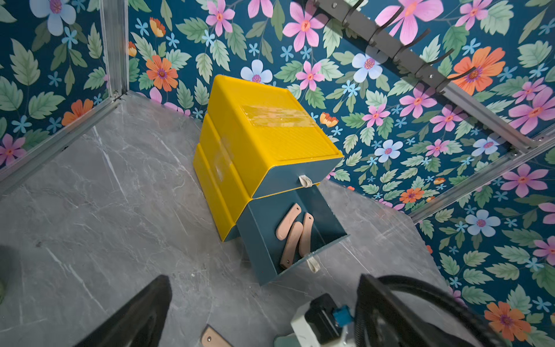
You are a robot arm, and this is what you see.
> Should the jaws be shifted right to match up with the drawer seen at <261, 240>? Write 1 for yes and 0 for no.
0
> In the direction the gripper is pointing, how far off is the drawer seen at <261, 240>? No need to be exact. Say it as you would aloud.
Fifteen centimetres.
